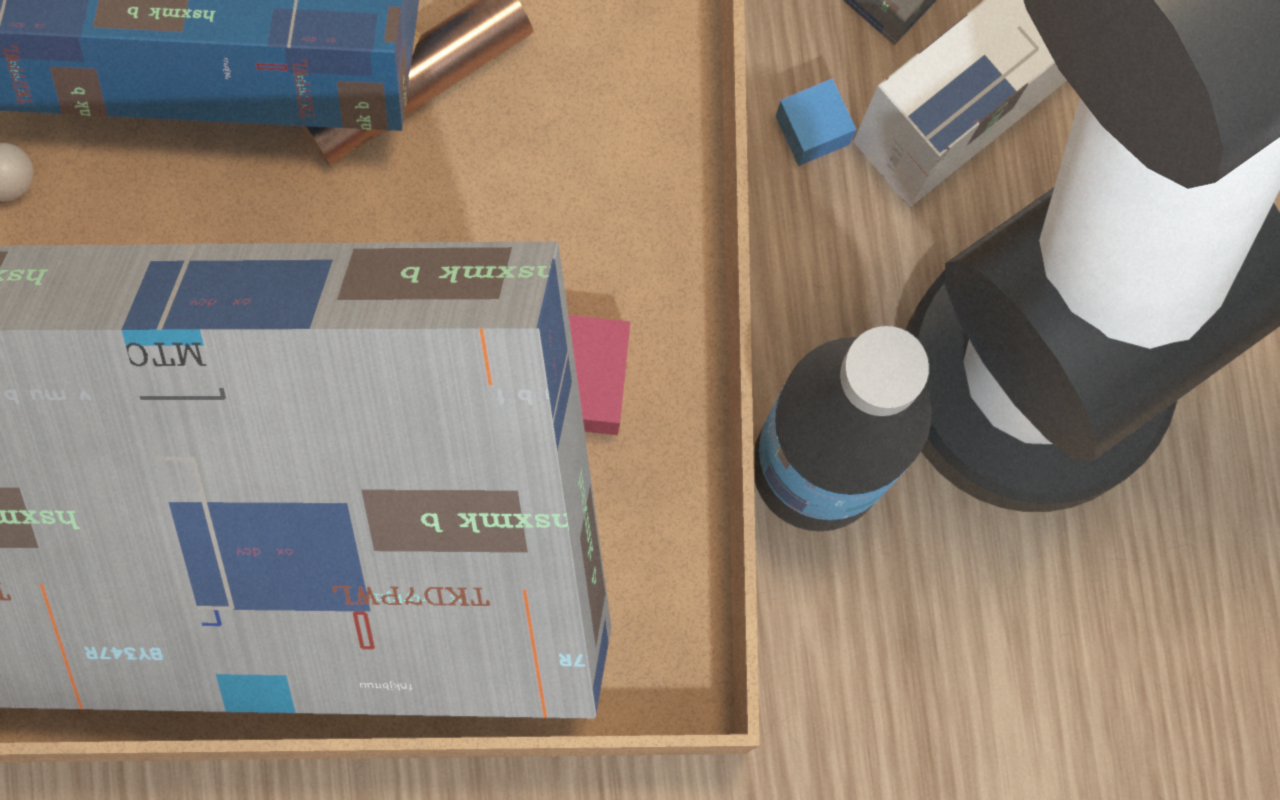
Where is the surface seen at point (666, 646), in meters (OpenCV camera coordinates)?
(0.012, 0.108, 1.165)

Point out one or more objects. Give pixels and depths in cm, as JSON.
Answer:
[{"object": "block", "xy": [815, 122], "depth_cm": 118.6}]

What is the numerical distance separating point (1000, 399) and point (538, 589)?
22.4 cm

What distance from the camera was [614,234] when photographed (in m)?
1.197

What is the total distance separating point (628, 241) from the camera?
3.926 ft

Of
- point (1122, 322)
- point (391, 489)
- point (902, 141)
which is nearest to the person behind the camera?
point (1122, 322)

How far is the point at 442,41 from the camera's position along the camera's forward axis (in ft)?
3.879

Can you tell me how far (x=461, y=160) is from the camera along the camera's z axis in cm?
120.0

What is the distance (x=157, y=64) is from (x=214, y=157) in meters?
0.086

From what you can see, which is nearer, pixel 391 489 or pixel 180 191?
pixel 391 489

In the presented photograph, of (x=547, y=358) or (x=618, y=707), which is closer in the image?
(x=547, y=358)

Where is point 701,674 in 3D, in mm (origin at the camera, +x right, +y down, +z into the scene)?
(27, 120, 1164)

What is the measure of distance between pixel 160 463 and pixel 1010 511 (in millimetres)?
390

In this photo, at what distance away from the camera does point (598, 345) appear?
3.787 ft

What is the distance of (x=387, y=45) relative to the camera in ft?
3.621

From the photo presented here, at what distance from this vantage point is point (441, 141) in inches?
47.30

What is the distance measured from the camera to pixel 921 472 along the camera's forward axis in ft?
3.893

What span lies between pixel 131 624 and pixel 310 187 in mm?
232
